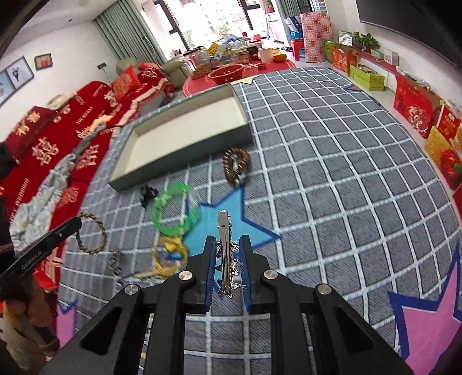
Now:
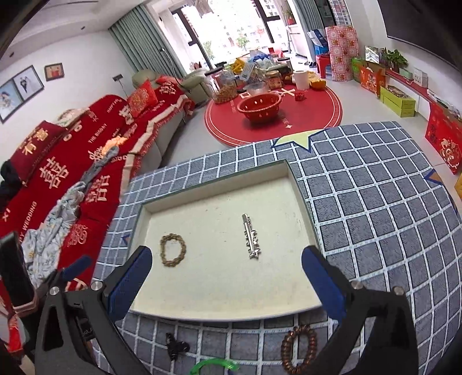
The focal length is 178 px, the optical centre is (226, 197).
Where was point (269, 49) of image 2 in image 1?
[243, 33]
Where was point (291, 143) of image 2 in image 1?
[239, 83]
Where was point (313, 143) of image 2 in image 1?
[255, 80]
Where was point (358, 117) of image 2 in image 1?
hidden
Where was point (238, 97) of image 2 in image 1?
[212, 72]
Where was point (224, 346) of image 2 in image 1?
[184, 180]
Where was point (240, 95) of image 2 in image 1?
[213, 71]
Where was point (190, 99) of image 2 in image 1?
[170, 82]
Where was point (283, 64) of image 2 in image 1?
[253, 44]
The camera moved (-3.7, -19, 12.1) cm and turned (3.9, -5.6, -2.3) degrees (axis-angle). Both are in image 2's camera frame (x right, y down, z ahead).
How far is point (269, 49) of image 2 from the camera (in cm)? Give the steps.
Match in image 1: (243, 33)
Lens distortion: too large to triangulate
Depth: about 108.6 cm
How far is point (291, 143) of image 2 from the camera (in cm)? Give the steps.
Match in image 1: (239, 83)
Lens distortion: too large to triangulate
Depth: about 33.4 cm
